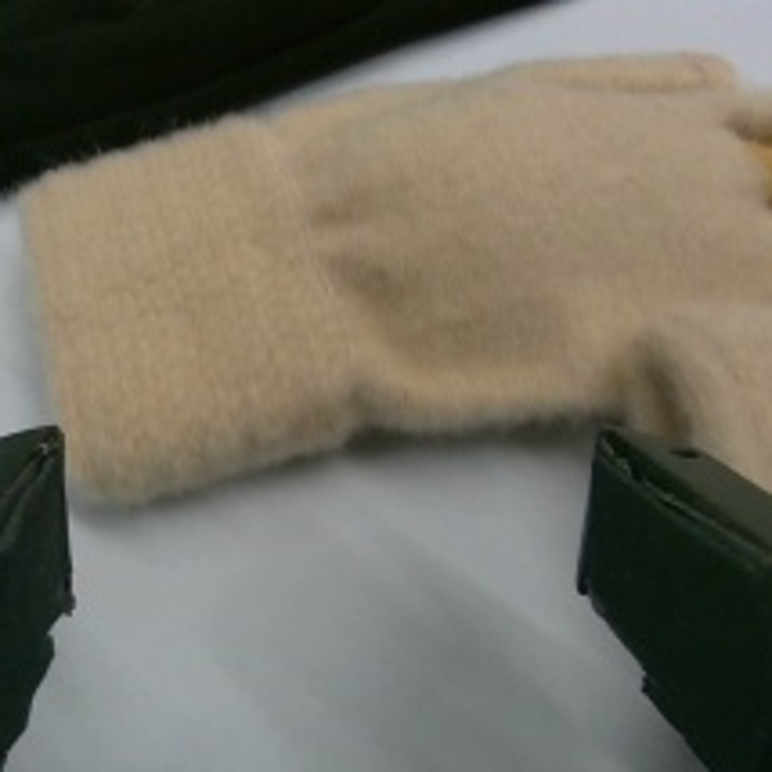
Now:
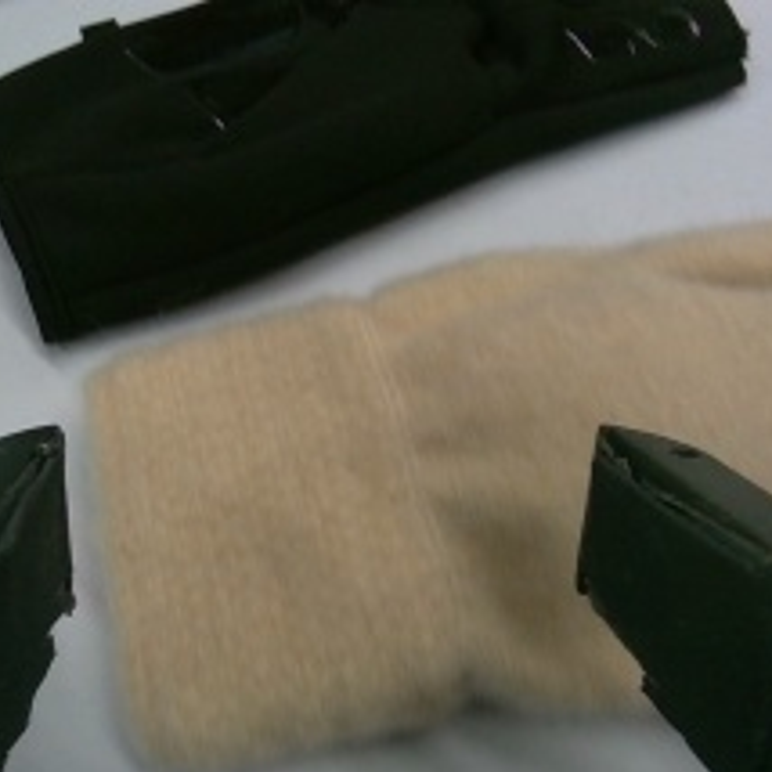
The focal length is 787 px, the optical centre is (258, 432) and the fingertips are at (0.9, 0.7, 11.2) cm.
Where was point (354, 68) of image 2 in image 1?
out of view
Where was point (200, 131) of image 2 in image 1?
[124, 7]
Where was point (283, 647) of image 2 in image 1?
[196, 378]
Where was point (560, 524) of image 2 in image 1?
[429, 266]
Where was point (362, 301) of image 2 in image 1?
[264, 117]
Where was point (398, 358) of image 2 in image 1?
[294, 154]
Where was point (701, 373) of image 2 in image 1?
[545, 145]
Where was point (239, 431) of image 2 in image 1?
[158, 220]
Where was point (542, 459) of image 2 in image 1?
[415, 216]
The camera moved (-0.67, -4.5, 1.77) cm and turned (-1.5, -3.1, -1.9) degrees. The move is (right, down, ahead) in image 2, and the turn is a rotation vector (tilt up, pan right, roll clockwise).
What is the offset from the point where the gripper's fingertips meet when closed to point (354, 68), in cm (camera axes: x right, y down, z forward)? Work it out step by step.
Same point in image 1: out of view, so can't triangulate
Estimated depth ~ 17.9 cm
Right of the camera = (x - centre x) * depth / focal length = (354 - 258) * 17.9 / 787 = 2.2 cm
Down from the camera = (y - centre y) * depth / focal length = (68 - 432) * 17.9 / 787 = -8.3 cm
Offset = (right, down, depth) - fingertips = (2.2, -8.3, 17.9) - (0.9, 0.7, 11.2) = (1.3, -9.0, 6.7) cm
Between the fingers? no
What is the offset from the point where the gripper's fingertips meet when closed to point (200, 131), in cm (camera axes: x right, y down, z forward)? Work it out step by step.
Same point in image 1: (124, 7)
Lens distortion: small
With the camera's turn undone = (124, 7) rotated by (1.5, 3.1, 1.9) degrees = (180, -20)
Shift in y = -20 - 131 = -151 px
Pixels from centre = -20 - 432 = -452 px
Depth = (focal length * move down - pixels from centre * move ahead) / shift = (787 * (-4.5) - (-452) * 1.77) / (-151) = (-3541.5 - (-800.04)) / (-151) = -2741.46 / (-151) = 18.2 cm
Right of the camera = (x - centre x) * depth / focal length = (200 - 258) * 18.2 / 787 = -1.3 cm
Down from the camera = (y - centre y) * depth / focal length = (131 - 432) * 18.2 / 787 = -7.0 cm
Offset = (right, down, depth) - fingertips = (-1.3, -7.0, 18.2) - (0.9, 0.7, 11.2) = (-2.2, -7.7, 7.0) cm
Between the fingers? no
